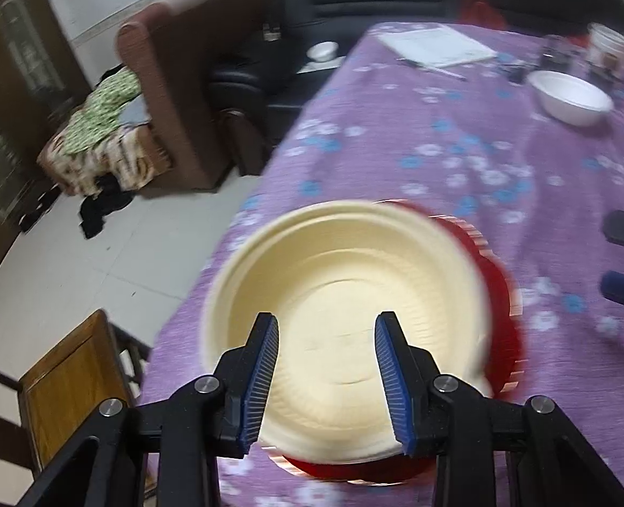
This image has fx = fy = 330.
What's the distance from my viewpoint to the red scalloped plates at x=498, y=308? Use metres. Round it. about 0.18m
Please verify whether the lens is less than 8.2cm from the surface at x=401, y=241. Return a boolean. false
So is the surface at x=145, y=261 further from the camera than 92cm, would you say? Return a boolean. true
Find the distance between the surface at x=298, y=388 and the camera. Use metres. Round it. about 0.17m
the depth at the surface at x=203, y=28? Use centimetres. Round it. about 110cm
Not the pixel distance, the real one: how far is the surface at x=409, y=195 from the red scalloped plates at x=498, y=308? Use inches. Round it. about 6in
